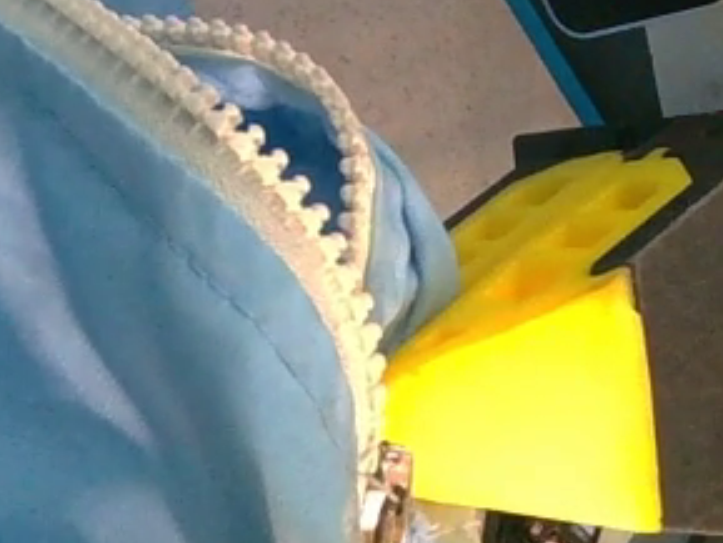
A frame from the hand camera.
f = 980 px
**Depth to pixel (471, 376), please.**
123 mm

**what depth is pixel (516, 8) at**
709 mm

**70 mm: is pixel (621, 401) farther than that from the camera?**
yes

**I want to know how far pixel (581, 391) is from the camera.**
122 mm

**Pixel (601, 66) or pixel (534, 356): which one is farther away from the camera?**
pixel (601, 66)

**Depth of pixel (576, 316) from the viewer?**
120 mm

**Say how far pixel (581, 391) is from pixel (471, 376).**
14 mm

